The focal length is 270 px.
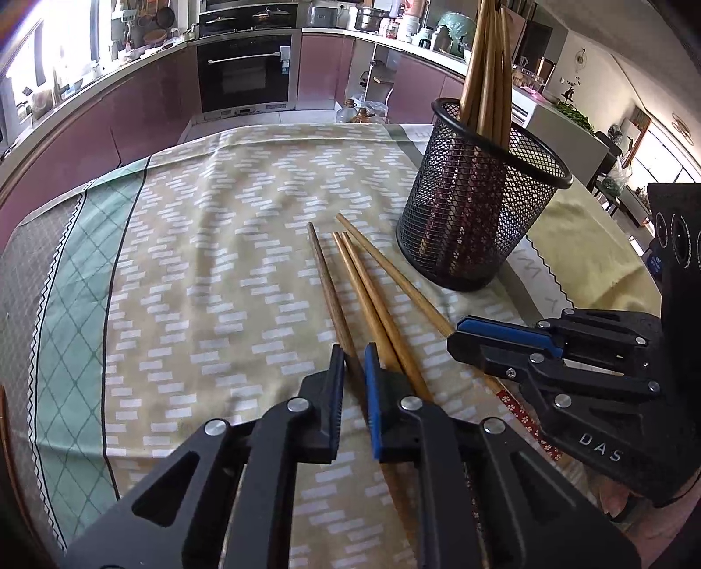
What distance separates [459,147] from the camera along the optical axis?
10.8cm

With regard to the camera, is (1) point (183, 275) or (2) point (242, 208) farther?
(2) point (242, 208)

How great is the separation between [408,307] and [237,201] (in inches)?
5.83

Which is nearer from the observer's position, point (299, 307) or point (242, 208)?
point (299, 307)

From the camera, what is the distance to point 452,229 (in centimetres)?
14.0

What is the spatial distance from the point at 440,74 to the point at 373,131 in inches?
33.06

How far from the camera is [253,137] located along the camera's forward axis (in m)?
0.232

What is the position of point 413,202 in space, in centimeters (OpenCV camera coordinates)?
(3.9, -5.1, 16.3)

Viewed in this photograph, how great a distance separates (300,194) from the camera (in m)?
0.200

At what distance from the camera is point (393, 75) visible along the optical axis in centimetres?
119.8

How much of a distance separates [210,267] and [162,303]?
3.9cm

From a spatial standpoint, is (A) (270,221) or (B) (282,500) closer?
(B) (282,500)

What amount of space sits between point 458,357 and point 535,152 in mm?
142

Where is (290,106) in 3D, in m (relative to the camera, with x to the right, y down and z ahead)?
(-0.542, -1.549, 1.954)

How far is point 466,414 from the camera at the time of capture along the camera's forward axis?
4.86 inches

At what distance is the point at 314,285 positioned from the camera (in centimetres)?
15.6

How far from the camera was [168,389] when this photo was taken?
0.350 feet

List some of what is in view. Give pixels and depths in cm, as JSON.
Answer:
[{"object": "tabletop", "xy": [210, 272], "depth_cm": 14.9}, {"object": "patterned cloth", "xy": [184, 210], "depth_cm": 17.5}, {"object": "darker chopstick", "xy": [327, 289], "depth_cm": 15.4}]
